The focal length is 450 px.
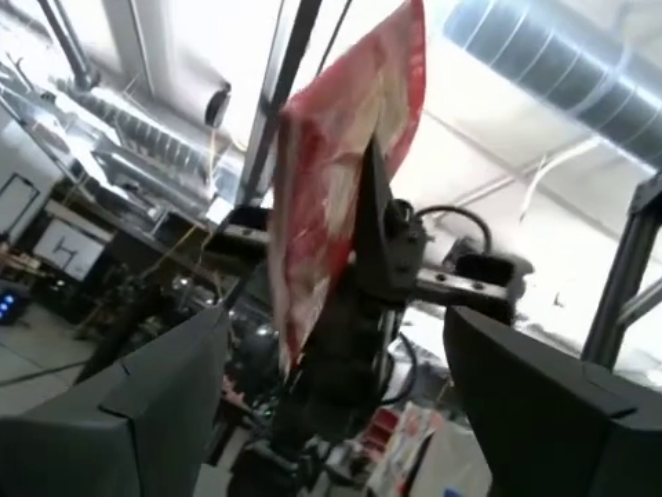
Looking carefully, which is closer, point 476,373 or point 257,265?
point 476,373

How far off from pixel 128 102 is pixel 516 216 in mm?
3622

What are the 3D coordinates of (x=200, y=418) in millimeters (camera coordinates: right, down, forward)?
(-26, 33, 85)

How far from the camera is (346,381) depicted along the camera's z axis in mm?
299

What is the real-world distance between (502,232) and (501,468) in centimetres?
368.0

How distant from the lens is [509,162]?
2944 mm

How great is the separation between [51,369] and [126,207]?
2.036m

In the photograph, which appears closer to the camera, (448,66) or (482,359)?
(482,359)

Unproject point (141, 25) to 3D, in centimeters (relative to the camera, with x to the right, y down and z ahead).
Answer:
(-145.5, -171.1, 330.9)

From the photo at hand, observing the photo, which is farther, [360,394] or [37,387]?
[37,387]

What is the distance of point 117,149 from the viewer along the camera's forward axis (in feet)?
16.776

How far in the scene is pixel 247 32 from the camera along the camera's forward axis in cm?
286.5

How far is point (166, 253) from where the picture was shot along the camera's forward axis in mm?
5359

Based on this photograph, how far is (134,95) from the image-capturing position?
4.264 metres

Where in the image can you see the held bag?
(345, 181)

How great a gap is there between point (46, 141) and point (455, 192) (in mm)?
4634

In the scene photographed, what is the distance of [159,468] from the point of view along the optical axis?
6.7 centimetres

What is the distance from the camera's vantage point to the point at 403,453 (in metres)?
4.503
